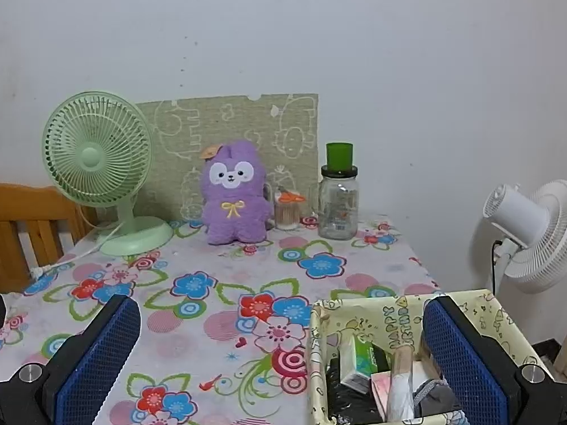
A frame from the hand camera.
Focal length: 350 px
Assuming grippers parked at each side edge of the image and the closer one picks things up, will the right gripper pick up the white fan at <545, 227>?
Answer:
yes
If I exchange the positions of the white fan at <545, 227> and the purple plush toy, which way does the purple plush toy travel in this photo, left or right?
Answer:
right
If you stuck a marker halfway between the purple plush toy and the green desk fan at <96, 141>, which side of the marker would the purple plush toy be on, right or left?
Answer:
right
